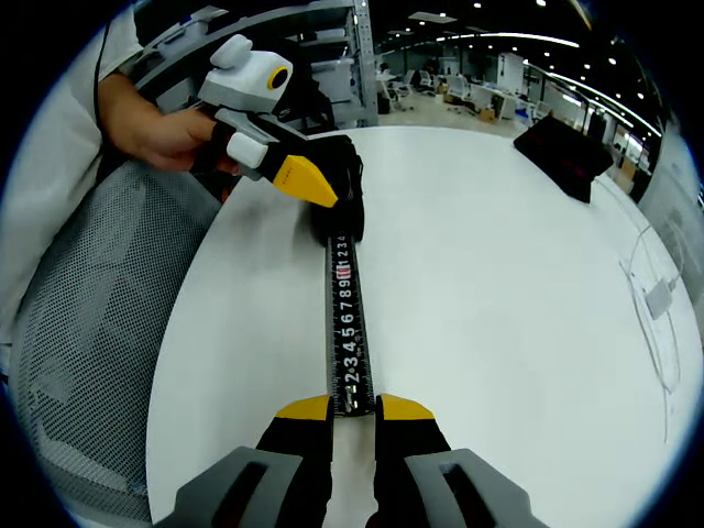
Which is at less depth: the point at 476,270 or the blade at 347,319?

the blade at 347,319

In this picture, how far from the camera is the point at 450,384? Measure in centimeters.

approx. 13.1 cm

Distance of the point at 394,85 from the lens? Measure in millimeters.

approx. 3416 mm

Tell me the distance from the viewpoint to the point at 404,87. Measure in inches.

approx. 138.8 in

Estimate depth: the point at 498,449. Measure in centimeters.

approx. 9.8 cm

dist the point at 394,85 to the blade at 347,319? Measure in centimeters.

approx. 515.2 cm

